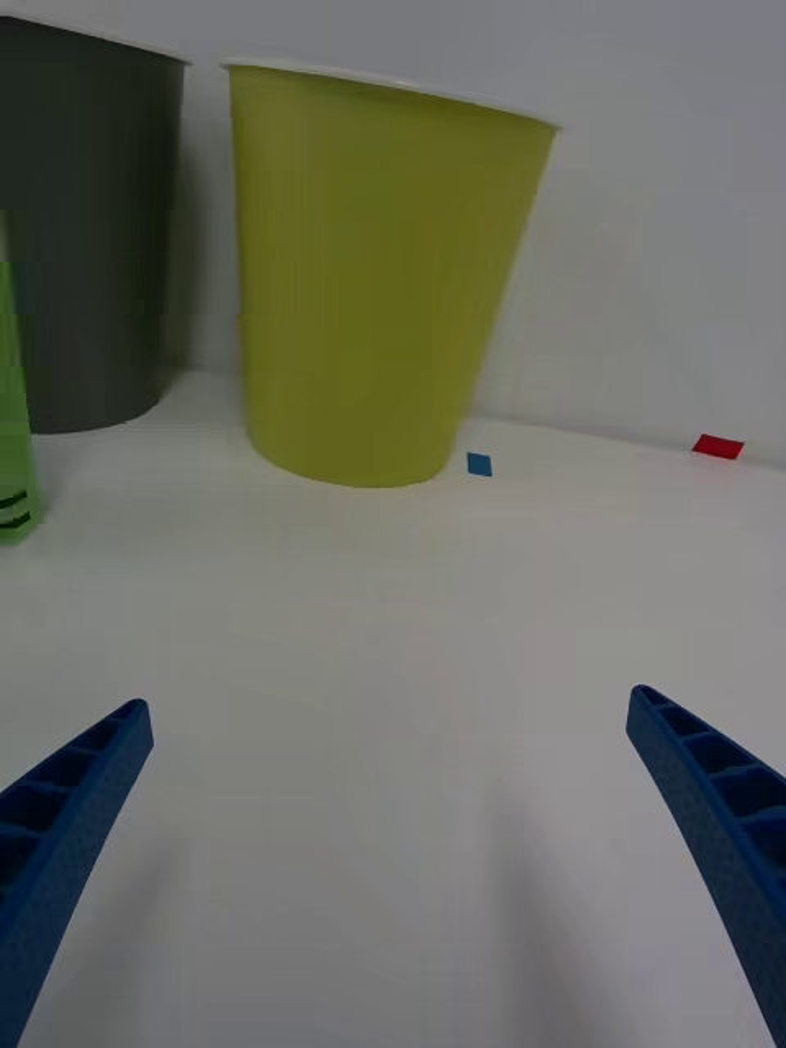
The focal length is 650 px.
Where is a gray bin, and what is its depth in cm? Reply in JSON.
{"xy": [81, 231], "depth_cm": 37.2}
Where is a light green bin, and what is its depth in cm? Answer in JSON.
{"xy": [370, 269], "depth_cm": 35.5}
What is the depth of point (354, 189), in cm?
32.9
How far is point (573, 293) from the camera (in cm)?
53.2
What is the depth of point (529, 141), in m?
0.337
